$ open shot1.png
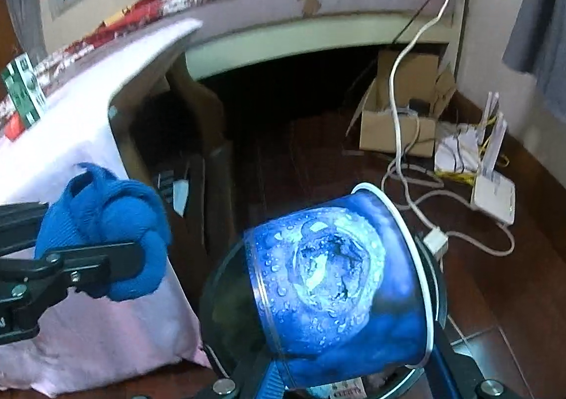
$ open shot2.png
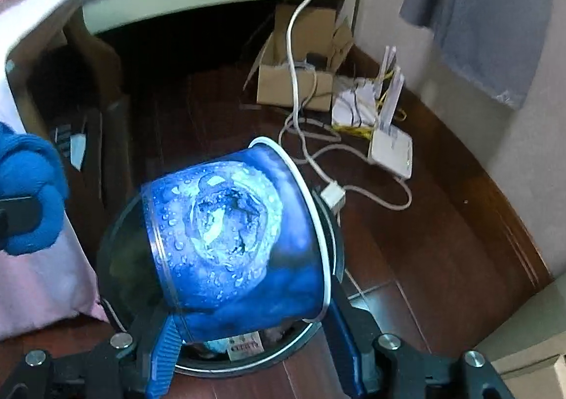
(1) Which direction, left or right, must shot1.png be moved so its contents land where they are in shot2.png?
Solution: left
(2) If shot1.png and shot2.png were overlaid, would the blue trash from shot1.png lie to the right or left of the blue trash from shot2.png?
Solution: right
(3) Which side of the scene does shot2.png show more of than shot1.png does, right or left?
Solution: right
